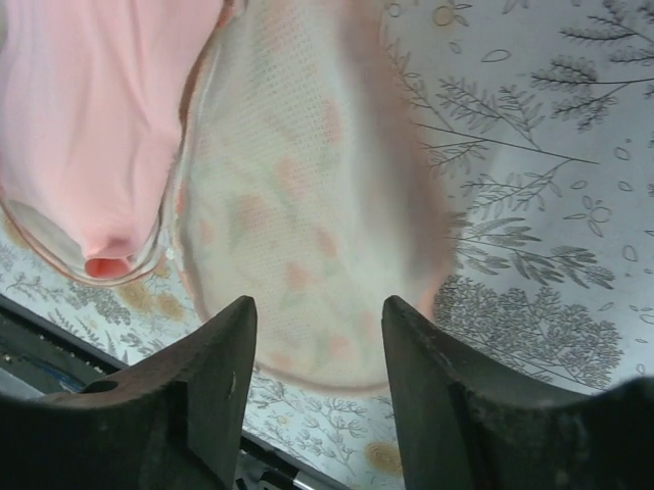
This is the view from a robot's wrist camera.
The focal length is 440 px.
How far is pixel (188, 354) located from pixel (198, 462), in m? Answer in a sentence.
Going straight from pixel (188, 354) to pixel (198, 462) covers 0.022 meters.

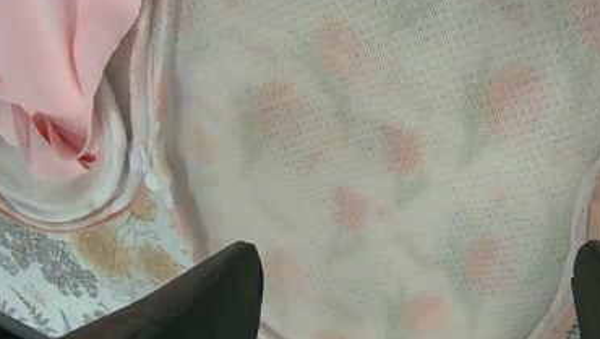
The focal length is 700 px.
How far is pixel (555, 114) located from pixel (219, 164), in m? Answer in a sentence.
Going straight from pixel (555, 114) to pixel (219, 164) covers 0.161 meters.

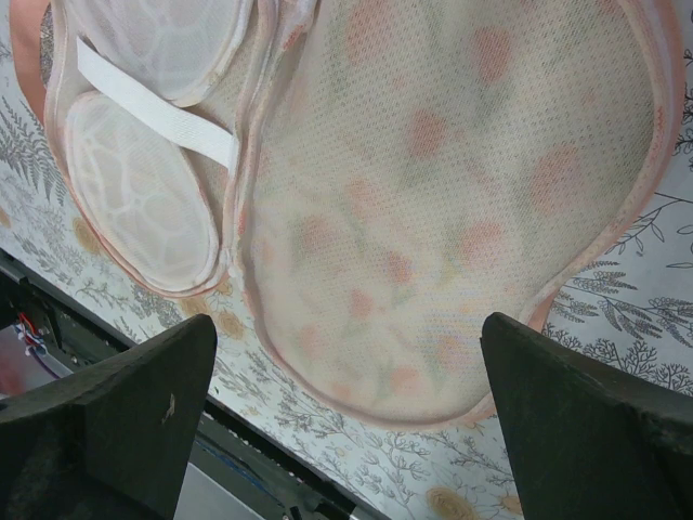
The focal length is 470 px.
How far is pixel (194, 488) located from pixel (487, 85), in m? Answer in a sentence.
Going straight from pixel (194, 488) to pixel (487, 85) covers 0.606 meters.

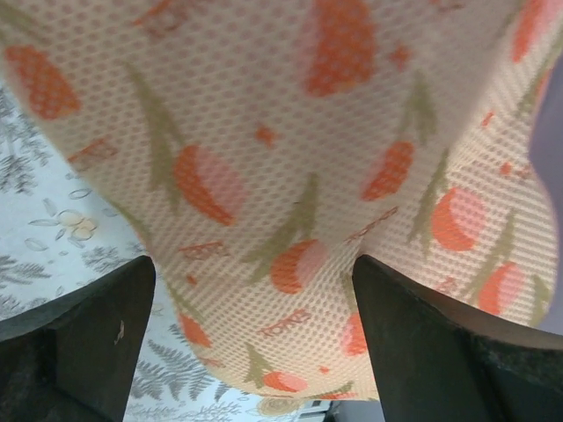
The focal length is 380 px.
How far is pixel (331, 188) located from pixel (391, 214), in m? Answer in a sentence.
Going straight from pixel (331, 188) to pixel (391, 214) covers 0.029 meters.

